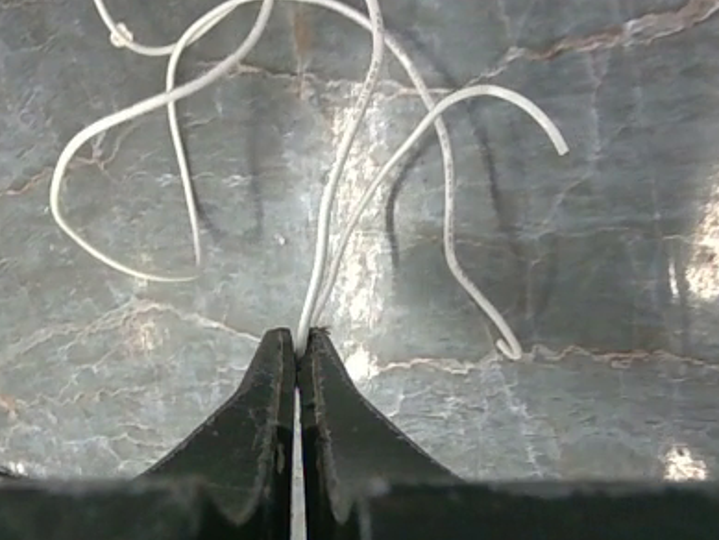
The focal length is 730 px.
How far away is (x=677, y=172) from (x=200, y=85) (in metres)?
0.115

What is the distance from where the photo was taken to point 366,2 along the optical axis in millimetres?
165

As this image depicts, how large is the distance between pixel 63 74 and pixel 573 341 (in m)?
0.154

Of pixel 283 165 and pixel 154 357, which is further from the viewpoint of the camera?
pixel 154 357

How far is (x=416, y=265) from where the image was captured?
177 millimetres

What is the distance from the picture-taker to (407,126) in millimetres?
169

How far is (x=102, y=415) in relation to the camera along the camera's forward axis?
0.227m

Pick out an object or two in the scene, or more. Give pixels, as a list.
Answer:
- white cable (374, 58)

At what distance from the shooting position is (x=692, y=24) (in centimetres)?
14.5

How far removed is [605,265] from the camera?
0.531 feet

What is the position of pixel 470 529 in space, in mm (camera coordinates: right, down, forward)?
(5, 12, 34)

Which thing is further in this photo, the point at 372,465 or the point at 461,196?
the point at 461,196

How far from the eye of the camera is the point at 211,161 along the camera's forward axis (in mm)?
190

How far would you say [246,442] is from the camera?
89mm

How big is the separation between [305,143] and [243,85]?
2.2cm

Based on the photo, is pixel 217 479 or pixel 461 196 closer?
pixel 217 479

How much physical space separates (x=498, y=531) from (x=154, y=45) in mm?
180

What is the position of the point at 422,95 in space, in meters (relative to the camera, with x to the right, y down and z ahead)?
(0.014, -0.040, 0.166)
